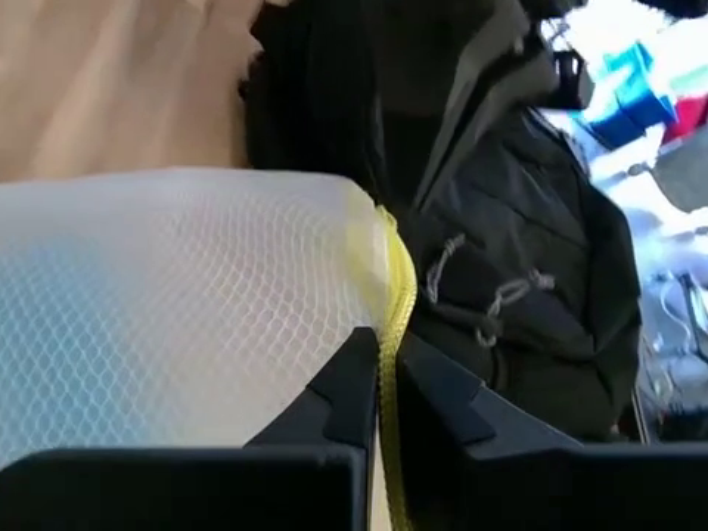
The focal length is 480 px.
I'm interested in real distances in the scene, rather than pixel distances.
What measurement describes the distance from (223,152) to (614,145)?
144.85 inches

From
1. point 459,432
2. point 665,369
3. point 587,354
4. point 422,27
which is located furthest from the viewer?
point 665,369

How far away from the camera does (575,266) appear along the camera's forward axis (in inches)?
20.24

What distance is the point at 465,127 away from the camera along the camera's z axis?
18.9 cm

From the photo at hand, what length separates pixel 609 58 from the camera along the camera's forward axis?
3400 mm

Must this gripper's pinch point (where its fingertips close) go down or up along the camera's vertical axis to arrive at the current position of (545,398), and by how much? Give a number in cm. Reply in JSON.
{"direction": "down", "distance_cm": 9.0}

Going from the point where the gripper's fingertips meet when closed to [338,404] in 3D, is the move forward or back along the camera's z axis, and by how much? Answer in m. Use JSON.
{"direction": "back", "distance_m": 0.042}

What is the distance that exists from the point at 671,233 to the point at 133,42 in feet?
13.401

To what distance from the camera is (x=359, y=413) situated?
0.065 meters

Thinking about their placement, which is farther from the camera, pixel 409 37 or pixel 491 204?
pixel 491 204

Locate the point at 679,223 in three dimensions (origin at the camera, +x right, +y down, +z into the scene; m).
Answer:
(2.455, -0.317, 3.652)

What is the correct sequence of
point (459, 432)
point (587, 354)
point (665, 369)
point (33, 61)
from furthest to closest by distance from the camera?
1. point (665, 369)
2. point (587, 354)
3. point (33, 61)
4. point (459, 432)

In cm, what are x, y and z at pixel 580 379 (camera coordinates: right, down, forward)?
(19.4, 9.8, 41.4)

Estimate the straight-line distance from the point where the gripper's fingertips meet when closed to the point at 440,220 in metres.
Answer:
0.326

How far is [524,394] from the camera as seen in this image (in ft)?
1.253

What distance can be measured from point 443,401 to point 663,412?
2.899 m

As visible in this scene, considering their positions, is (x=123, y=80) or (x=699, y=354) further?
(x=699, y=354)

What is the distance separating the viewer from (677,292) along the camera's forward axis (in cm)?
305.8

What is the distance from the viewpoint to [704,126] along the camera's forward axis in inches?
119.01

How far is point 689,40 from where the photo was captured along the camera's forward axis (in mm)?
3399

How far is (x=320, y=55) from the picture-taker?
0.310 metres

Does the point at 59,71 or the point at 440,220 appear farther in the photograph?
the point at 440,220

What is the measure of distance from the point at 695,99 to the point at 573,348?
3598mm

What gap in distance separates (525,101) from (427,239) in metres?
0.189

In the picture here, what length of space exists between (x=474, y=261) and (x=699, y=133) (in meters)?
3.390

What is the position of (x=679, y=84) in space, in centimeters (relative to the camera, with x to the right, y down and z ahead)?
(223.9, -124.5, 333.0)

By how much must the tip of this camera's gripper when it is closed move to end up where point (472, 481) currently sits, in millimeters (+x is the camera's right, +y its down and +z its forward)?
(6, 5, -56)
